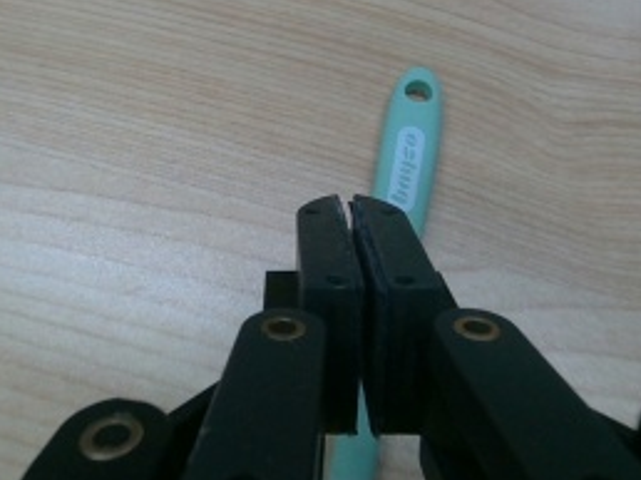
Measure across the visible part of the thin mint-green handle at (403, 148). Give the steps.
Real size ≈ 1.5 cm
Endpoints: (380, 144), (437, 154)
Apparent size = √((437 − 380)² + (154 − 144)²) = 58 px
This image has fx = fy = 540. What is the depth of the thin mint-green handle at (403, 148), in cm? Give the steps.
Depth = focal length × real size ÷ apparent size = 540 × 1.5 ÷ 58 = 14.0 cm
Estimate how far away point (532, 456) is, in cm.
5.0
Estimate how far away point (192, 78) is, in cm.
15.9
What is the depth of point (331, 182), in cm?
14.7
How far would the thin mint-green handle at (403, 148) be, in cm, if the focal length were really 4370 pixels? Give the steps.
Depth = focal length × real size ÷ apparent size = 4370 × 1.5 ÷ 58 = 113.0 cm
